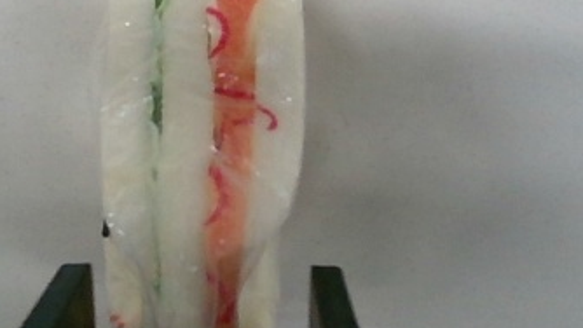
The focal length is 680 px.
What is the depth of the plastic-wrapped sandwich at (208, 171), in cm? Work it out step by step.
True size ≈ 4.6 cm
Opposite edges: (103, 171), (297, 171)
Apparent size = 297 - 103 = 194 px
Depth = focal length × true size / apparent size = 680 × 4.6 / 194 = 16.1 cm
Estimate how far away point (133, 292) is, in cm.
16.3
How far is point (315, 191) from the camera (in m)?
0.240
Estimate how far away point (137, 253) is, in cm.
15.8
